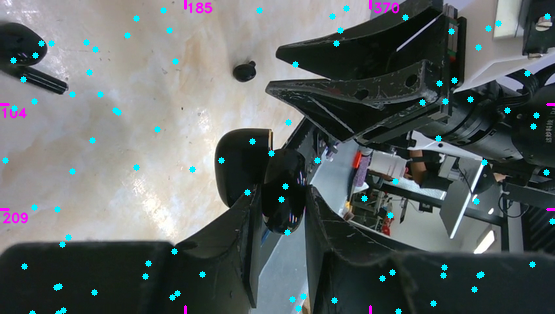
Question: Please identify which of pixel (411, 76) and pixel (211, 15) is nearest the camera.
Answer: pixel (411, 76)

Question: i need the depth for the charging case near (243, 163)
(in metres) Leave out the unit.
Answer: 0.142

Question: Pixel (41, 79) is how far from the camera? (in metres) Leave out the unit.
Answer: 0.117

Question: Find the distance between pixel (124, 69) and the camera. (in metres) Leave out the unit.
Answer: 0.153

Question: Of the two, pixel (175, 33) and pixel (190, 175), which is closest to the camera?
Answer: pixel (175, 33)

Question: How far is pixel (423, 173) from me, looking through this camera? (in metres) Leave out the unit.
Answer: 1.521

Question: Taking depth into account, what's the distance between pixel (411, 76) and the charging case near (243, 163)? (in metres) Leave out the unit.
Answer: 0.109

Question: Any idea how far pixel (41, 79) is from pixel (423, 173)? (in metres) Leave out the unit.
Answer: 1.654

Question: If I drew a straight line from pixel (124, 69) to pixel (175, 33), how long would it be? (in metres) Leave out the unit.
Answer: 0.042

